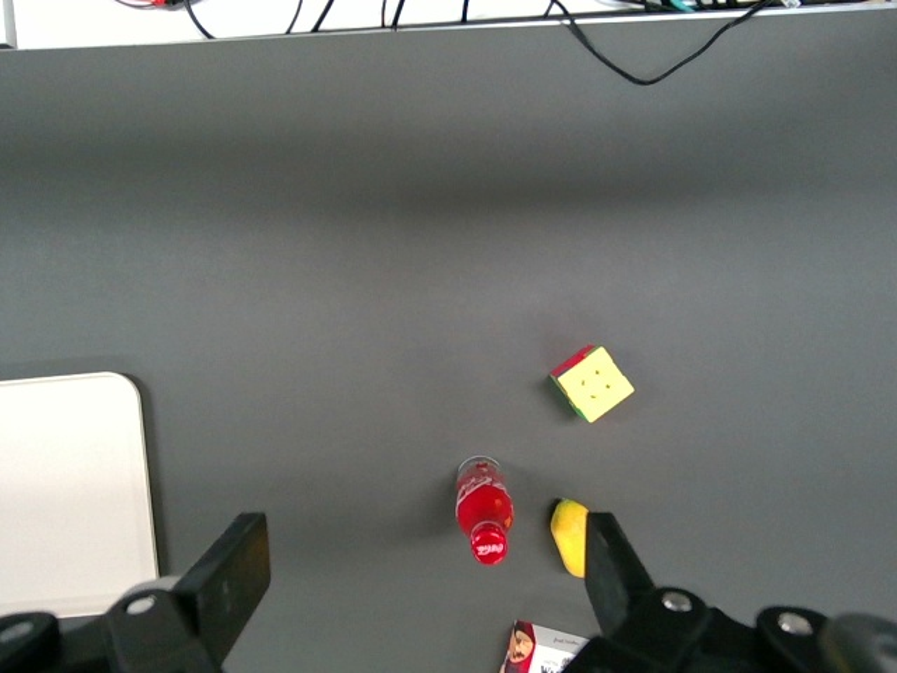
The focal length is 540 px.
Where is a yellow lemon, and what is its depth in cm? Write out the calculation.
Pixel: (568, 519)
Edge pixels: (567, 568), (570, 500)
Size in pixels = √((570 - 567)² + (568 - 500)²) = 68 px
True size ≈ 6.7 cm
Distance from the camera = focal length × true size / size in pixels = 540 × 6.7 / 68 = 53.2 cm
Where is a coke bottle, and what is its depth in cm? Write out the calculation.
Pixel: (484, 508)
Edge pixels: (456, 510), (512, 510)
Size in pixels = 512 - 456 = 56 px
True size ≈ 4.9 cm
Distance from the camera = focal length × true size / size in pixels = 540 × 4.9 / 56 = 47.2 cm
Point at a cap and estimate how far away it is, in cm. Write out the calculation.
Pixel: (487, 539)
Edge pixels: (489, 522), (489, 564)
Size in pixels = 564 - 522 = 42 px
True size ≈ 3.1 cm
Distance from the camera = focal length × true size / size in pixels = 540 × 3.1 / 42 = 39.9 cm
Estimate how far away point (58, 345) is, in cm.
59.3
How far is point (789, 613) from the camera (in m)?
0.089
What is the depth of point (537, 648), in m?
0.561
